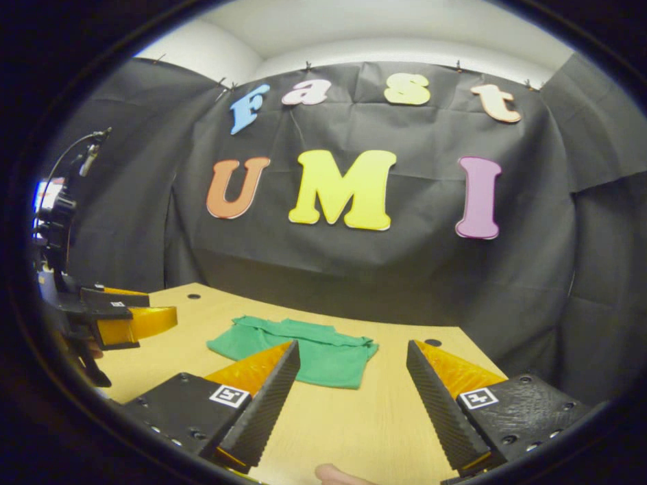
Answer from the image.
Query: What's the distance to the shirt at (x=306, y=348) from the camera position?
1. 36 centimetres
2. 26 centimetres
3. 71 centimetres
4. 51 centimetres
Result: 4. 51 centimetres
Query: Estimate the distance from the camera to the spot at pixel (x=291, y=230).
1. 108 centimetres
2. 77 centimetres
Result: 2. 77 centimetres
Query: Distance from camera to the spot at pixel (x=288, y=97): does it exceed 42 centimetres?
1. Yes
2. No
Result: 1. Yes
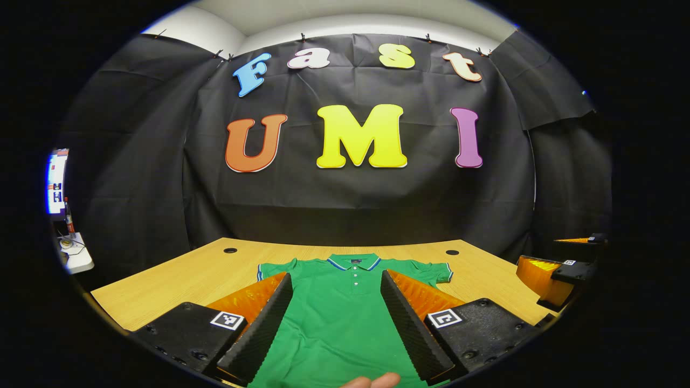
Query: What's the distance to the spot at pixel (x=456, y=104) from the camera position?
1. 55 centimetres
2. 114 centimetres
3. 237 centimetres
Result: 1. 55 centimetres
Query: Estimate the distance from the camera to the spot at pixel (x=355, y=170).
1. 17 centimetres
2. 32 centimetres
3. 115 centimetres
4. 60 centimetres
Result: 4. 60 centimetres
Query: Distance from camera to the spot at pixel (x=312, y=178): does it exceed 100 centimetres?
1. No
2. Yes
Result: 1. No
